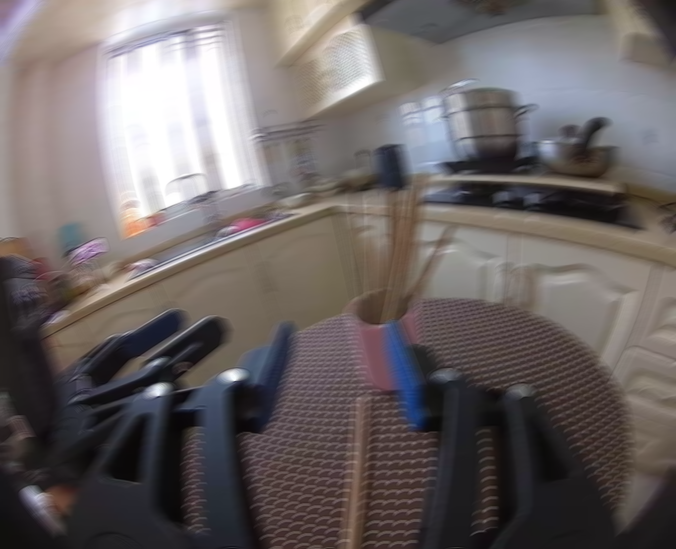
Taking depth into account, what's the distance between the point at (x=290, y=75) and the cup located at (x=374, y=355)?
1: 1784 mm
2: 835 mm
1
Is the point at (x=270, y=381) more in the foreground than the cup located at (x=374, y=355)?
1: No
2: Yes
2
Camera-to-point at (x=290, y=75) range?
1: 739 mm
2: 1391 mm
2
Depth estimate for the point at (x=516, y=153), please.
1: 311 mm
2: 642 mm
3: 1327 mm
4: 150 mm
2
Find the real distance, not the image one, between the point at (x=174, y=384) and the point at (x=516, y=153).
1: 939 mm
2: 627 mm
1
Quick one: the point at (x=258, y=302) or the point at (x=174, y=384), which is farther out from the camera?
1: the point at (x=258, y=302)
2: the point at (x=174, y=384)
1
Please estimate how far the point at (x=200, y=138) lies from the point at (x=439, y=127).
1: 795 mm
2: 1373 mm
2
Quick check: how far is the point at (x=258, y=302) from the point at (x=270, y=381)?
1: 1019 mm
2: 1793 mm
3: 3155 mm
1
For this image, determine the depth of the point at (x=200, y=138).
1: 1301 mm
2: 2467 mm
1
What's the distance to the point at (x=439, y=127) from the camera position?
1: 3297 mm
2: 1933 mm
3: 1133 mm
3
